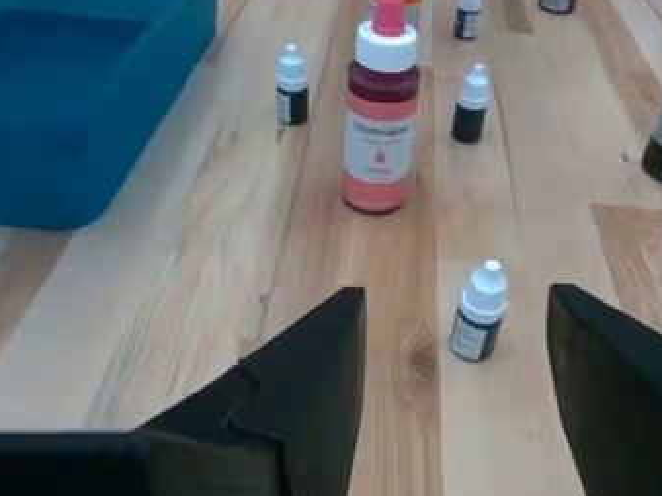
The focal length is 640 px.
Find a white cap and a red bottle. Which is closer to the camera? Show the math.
White cap: at (485, 295), depth ≈ 24.9 cm
Red bottle: at (381, 120), depth ≈ 30.0 cm
Depths: 24.9 < 30.0
Answer: white cap
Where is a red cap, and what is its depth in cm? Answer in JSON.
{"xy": [389, 12], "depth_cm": 28.0}
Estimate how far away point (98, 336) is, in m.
0.26
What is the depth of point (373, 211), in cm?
33.9
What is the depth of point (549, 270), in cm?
32.0
